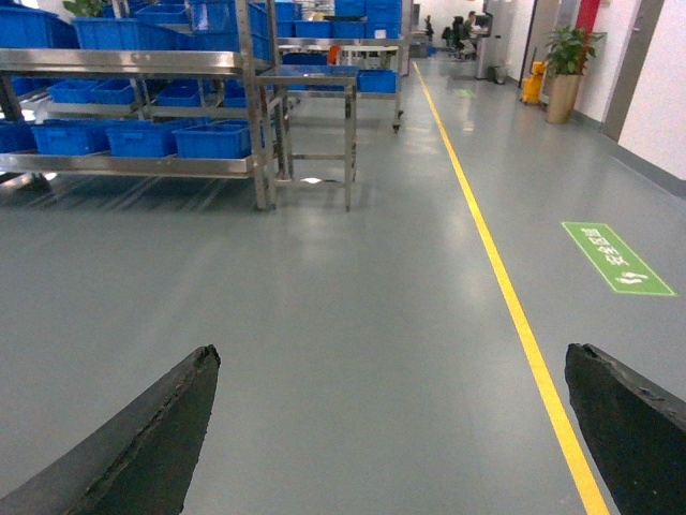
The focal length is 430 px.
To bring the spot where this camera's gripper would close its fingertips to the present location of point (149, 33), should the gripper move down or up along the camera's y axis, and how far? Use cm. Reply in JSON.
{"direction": "up", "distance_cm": 125.2}

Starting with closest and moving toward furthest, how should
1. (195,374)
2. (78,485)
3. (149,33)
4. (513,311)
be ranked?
(78,485) → (195,374) → (513,311) → (149,33)

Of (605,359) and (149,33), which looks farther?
(149,33)

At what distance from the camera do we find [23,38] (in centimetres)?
212.7

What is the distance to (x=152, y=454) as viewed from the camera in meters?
0.072

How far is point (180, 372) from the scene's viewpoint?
0.086 metres

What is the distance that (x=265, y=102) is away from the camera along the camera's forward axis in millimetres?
2391

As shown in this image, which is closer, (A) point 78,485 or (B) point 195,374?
(A) point 78,485

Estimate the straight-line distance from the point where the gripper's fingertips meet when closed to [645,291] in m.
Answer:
2.293

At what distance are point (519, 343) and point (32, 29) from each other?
2.686 metres

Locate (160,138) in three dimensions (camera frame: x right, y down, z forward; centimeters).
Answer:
(-107.6, -72.2, 242.8)

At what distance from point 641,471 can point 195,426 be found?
85mm

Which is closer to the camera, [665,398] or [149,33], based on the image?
[665,398]

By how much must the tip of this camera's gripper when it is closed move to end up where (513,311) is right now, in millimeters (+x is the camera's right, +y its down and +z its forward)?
(675, 166, 1702)

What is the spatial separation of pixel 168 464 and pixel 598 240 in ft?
8.921

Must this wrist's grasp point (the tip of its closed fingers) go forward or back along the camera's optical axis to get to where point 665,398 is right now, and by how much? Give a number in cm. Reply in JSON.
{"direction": "back", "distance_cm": 2.2}

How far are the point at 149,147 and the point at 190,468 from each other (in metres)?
2.710

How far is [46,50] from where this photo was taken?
6.978 ft

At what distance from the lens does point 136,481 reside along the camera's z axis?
0.068 meters

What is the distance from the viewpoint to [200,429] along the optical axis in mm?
92

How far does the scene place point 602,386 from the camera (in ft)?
0.284

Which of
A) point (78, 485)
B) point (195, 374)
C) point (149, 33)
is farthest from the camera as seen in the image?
point (149, 33)

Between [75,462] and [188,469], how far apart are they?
2.6cm

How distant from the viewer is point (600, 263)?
7.123 ft

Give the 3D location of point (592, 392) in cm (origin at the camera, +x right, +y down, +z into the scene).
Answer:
(5.0, 2.6, 9.0)

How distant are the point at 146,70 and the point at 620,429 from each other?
100.32 inches

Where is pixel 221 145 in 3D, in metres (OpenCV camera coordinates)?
(-0.710, -0.667, 2.366)
